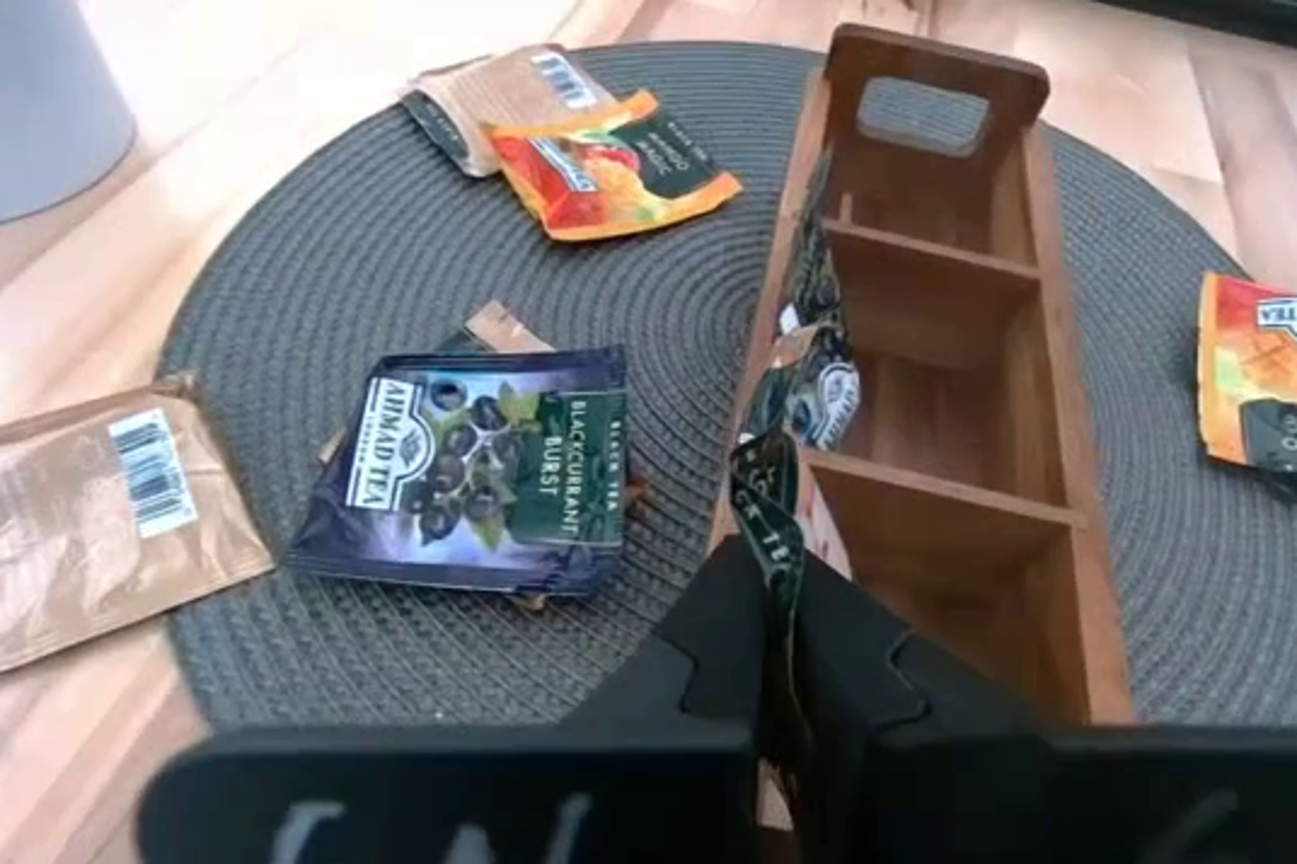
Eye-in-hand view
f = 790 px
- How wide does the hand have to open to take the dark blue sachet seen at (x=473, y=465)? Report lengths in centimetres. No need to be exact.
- 7 centimetres
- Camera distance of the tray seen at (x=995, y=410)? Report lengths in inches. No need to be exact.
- 9 inches
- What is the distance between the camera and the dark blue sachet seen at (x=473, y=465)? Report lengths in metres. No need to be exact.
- 0.19 metres
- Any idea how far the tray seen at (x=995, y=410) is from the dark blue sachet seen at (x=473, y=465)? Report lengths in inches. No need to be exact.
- 6 inches
